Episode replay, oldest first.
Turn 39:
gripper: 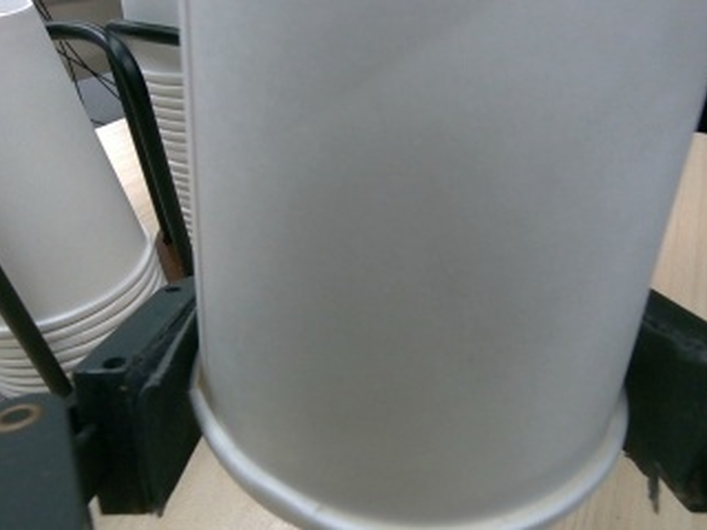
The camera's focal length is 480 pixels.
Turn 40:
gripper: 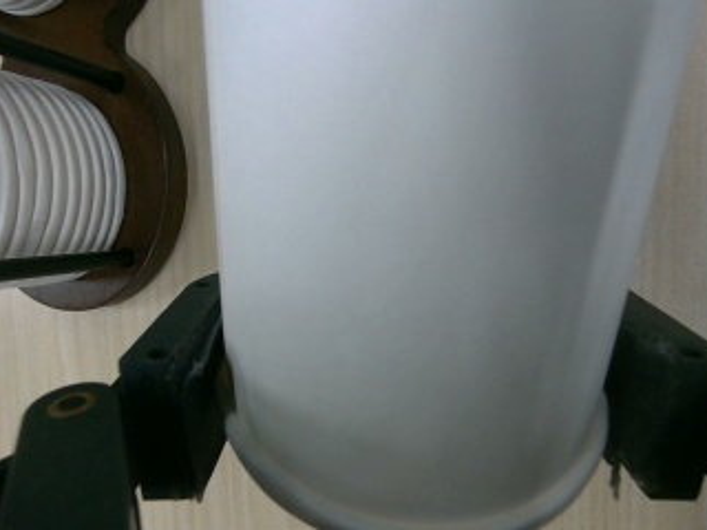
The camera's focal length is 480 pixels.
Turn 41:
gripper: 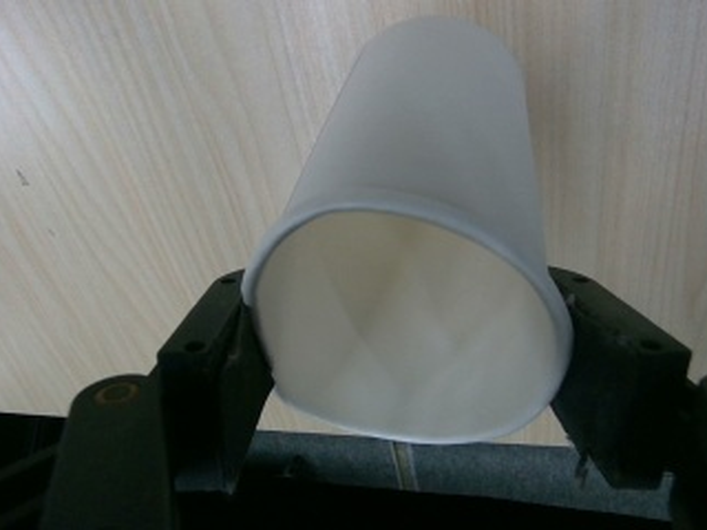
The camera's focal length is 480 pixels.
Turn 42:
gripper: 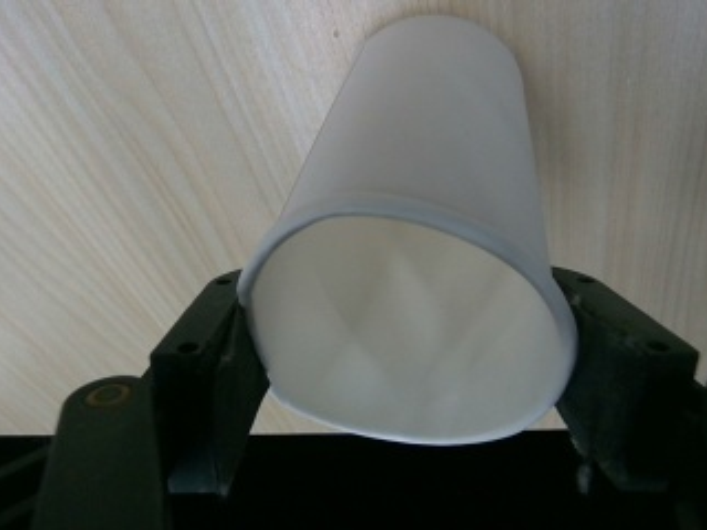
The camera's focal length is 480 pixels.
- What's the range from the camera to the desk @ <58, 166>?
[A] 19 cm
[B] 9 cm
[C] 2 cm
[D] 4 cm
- A
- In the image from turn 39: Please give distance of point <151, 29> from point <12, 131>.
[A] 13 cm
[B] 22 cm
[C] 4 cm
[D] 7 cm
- D
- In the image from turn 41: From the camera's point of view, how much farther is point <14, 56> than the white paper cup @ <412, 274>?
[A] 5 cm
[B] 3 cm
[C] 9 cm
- C
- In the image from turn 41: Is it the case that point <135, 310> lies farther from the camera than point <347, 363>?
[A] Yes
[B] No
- A
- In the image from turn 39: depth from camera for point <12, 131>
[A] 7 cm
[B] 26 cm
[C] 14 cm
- C
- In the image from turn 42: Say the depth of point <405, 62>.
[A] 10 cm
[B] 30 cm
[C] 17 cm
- A
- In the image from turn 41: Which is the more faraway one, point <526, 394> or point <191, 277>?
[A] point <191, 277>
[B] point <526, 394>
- A
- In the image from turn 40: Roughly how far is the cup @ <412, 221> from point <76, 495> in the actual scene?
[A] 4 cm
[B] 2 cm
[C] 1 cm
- A
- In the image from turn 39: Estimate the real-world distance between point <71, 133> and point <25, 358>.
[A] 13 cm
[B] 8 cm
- B
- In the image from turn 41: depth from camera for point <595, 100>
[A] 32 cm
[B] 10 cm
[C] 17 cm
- C
